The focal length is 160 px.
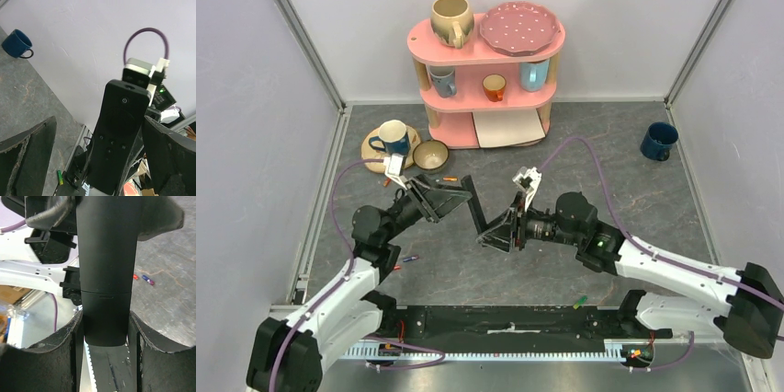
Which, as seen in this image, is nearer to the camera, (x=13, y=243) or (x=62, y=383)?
(x=62, y=383)

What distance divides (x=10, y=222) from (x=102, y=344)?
59.9 cm

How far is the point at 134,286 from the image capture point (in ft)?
1.504

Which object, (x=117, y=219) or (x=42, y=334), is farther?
(x=42, y=334)

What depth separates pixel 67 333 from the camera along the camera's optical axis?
0.307 feet

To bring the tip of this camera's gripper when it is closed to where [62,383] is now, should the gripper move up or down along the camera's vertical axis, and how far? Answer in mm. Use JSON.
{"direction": "down", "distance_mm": 20}

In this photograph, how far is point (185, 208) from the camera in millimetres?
465

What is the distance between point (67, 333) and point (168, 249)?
17.13 inches

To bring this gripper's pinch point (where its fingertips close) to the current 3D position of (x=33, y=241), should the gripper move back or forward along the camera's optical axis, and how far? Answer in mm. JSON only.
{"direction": "forward", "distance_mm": 129}

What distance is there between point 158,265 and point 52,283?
287 mm

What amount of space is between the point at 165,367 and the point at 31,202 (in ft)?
0.521

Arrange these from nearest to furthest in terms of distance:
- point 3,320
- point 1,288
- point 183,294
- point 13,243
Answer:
point 13,243 < point 183,294 < point 1,288 < point 3,320

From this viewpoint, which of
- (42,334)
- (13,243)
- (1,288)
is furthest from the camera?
(1,288)

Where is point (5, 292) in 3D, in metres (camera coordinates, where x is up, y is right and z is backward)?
(0.007, -0.487, -0.870)

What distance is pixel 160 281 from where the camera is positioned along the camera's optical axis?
410mm

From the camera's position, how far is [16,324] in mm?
816

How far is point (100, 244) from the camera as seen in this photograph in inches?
3.90

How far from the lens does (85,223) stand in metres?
0.097

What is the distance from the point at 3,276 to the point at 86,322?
1.089 ft

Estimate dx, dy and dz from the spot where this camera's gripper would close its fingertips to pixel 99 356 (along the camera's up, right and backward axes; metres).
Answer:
(-0.148, -0.002, -0.274)

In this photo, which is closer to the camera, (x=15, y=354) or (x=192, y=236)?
(x=15, y=354)

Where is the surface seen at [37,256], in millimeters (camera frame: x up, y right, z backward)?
(70, -113, -304)

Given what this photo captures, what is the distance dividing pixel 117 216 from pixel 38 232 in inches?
9.21

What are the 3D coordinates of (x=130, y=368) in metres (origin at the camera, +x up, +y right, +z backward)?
(-0.170, 0.074, -0.359)

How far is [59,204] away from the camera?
9.7 centimetres

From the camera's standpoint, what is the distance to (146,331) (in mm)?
92

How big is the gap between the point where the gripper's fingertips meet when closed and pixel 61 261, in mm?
190
